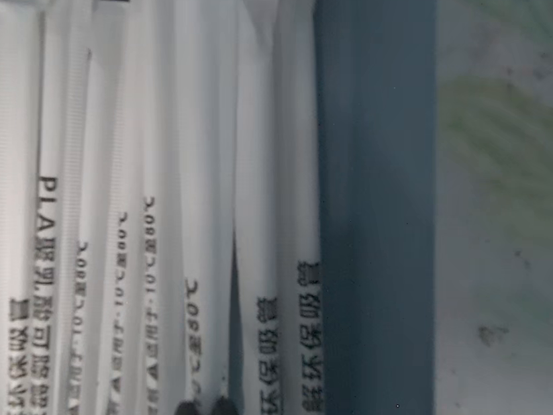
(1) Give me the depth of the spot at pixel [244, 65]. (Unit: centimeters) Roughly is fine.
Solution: From the viewpoint of this photo, the spot at pixel [244, 65] is 12 cm away.
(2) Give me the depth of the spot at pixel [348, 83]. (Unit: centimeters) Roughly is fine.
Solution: From the viewpoint of this photo, the spot at pixel [348, 83] is 13 cm away.
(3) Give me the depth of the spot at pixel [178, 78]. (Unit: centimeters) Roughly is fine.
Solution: From the viewpoint of this photo, the spot at pixel [178, 78] is 11 cm away.
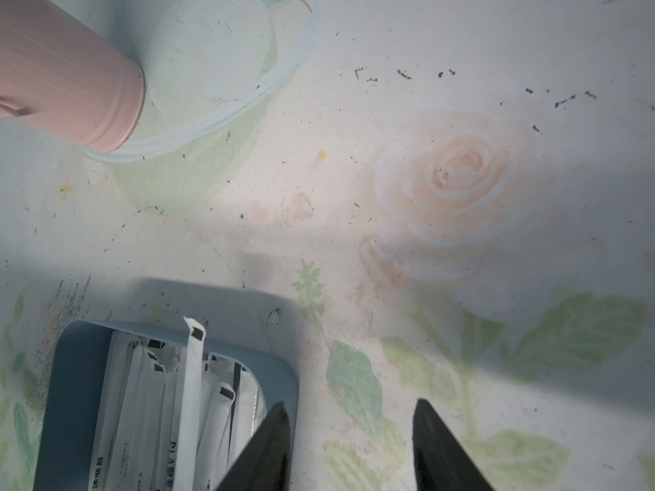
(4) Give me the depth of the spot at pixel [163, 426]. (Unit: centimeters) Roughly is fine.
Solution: From the viewpoint of this photo, the spot at pixel [163, 426] is 20 cm away.
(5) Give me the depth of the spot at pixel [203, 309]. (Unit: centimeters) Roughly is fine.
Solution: From the viewpoint of this photo, the spot at pixel [203, 309] is 22 cm away.
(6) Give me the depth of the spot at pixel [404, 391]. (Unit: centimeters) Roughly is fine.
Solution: From the viewpoint of this photo, the spot at pixel [404, 391] is 15 cm away.
